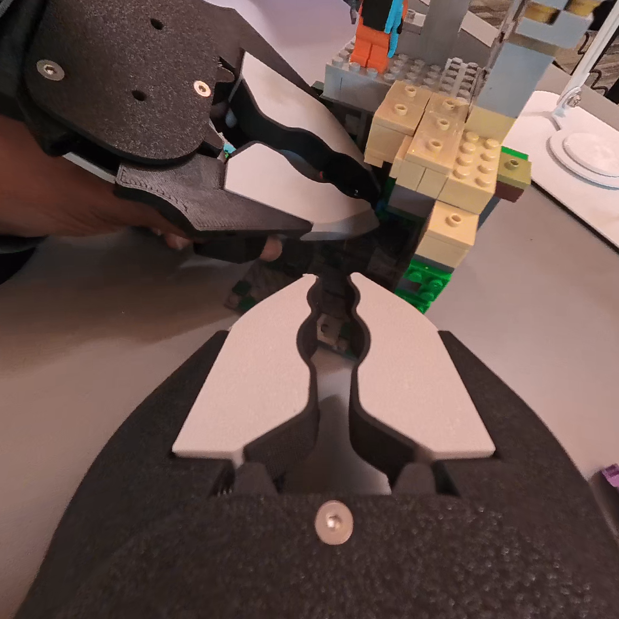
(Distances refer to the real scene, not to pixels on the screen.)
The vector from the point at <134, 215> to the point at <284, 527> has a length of 13.3cm.
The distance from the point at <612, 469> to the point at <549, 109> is 36.4cm.
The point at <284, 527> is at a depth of 5.1cm.
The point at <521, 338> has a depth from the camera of 18.4cm.
